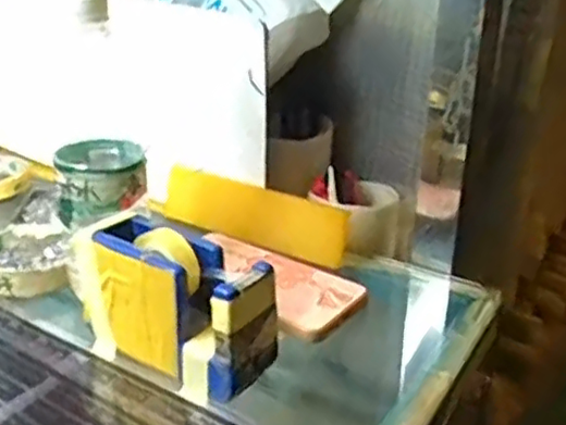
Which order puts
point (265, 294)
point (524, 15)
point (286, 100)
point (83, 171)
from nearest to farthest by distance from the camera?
point (265, 294), point (83, 171), point (524, 15), point (286, 100)

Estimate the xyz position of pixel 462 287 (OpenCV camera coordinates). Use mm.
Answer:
(146, 61, 584)

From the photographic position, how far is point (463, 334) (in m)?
0.523

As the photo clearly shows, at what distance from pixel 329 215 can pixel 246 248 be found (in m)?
0.076

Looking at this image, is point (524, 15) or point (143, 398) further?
point (524, 15)

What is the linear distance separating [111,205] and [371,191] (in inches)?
11.19

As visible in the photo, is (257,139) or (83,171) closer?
(83,171)

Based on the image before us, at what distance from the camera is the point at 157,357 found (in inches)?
18.07

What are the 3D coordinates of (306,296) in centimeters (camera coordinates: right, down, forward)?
(1.8, 6.3, 53.6)

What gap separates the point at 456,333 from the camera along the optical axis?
1.710ft

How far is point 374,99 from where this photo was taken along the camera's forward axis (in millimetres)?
686

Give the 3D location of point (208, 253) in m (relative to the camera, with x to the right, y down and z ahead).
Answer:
(-0.047, 0.026, 0.453)

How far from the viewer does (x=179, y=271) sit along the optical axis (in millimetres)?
428

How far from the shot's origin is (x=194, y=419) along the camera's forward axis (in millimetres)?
425

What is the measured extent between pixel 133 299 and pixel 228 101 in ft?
0.796

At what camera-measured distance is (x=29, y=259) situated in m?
0.594

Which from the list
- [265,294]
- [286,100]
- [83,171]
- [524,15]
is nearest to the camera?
[265,294]

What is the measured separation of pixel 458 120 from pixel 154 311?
0.906 ft

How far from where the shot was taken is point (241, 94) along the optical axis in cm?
61.7

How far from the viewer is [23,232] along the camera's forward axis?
24.40 inches

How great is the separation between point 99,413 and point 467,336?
26.2 cm

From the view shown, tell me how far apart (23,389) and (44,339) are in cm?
5.5

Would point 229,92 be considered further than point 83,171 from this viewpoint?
Yes
